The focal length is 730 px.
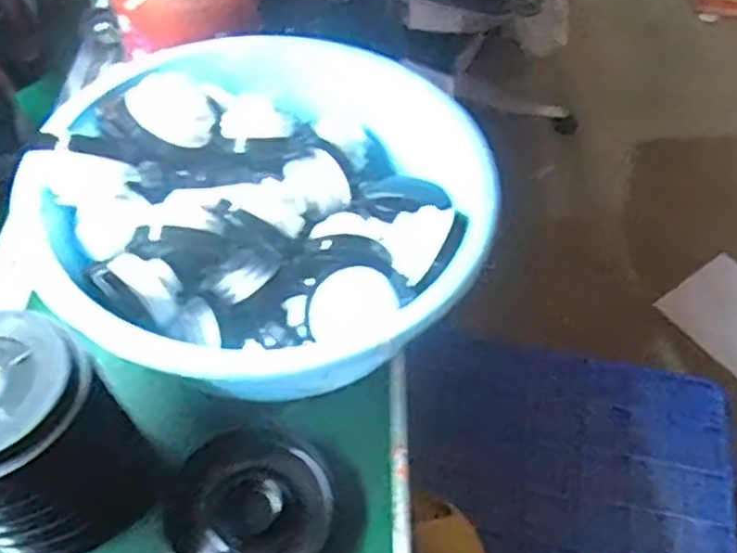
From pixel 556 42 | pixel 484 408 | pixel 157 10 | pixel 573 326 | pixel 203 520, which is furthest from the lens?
pixel 573 326

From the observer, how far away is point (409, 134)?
2.308 feet

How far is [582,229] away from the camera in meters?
1.81

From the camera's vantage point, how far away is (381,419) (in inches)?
23.51

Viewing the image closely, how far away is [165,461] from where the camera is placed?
0.59m

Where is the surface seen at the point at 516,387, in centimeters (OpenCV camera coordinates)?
(22.0, 16.4, 107.0)

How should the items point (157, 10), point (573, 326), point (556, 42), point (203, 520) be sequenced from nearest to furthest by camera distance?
point (203, 520) < point (157, 10) < point (556, 42) < point (573, 326)

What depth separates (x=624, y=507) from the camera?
3.161 ft

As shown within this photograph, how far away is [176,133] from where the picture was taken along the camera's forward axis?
60.3 centimetres

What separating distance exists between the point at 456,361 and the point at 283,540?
56.7 cm

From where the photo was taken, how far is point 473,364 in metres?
1.08

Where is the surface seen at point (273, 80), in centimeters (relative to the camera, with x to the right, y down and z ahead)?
(-9.2, -19.3, 72.5)

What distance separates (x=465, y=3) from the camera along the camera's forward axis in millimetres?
1447

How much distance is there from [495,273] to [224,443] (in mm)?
1063

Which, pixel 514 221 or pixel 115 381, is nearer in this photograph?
pixel 115 381

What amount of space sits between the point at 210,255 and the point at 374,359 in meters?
0.16

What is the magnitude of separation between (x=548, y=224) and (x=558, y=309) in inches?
9.23

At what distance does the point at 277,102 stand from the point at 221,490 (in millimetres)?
374

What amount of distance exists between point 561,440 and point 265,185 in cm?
63.2

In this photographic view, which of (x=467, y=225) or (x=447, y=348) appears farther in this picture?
(x=447, y=348)

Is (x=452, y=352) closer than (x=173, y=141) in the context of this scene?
No

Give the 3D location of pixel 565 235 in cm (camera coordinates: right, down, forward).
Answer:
(47.5, -9.9, 172.7)

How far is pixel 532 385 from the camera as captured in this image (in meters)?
1.08
